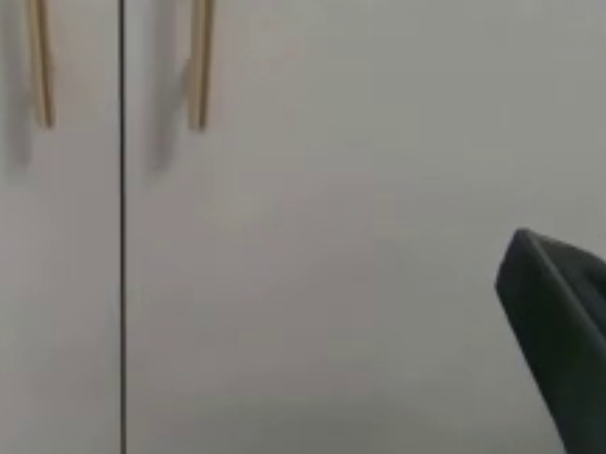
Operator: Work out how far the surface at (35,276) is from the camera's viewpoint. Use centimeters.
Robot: Around 59.7 centimeters
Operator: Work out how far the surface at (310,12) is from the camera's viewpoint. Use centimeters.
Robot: Around 50.7 centimeters
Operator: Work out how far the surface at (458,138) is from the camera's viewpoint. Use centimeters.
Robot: Around 57.5 centimeters
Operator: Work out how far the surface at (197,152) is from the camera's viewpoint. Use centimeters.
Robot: Around 55.4 centimeters
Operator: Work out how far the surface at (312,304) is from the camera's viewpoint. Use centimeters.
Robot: Around 64.6 centimeters
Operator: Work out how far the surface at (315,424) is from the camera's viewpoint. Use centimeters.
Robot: Around 73.2 centimeters
